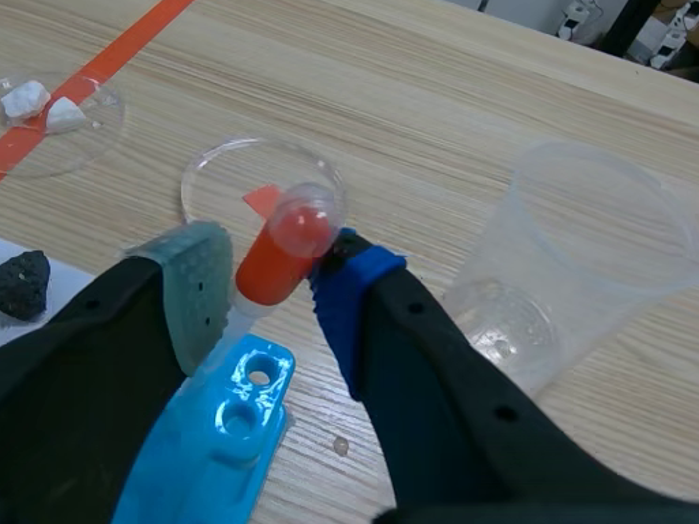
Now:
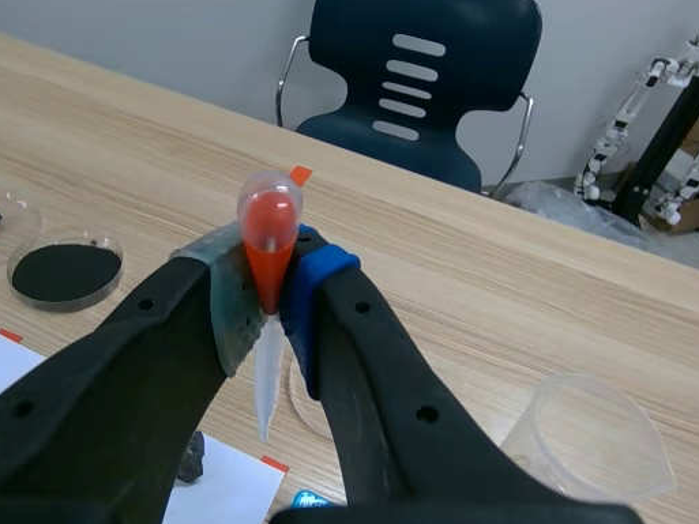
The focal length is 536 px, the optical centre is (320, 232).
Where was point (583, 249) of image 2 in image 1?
[567, 59]
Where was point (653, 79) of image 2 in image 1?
out of view
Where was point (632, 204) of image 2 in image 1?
hidden
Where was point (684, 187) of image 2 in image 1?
[656, 55]
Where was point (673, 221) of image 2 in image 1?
hidden
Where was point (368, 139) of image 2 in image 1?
out of view
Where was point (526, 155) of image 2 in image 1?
hidden
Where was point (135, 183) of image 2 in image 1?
out of view
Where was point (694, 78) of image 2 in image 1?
out of view
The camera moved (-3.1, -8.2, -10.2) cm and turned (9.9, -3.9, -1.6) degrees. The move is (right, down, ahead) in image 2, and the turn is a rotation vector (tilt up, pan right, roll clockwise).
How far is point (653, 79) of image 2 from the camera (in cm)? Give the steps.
Same point in image 1: out of view, so can't triangulate
Estimated depth ≈ 148.6 cm
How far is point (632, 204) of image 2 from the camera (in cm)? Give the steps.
Same point in image 1: hidden, so can't triangulate
Estimated depth ≈ 172.6 cm
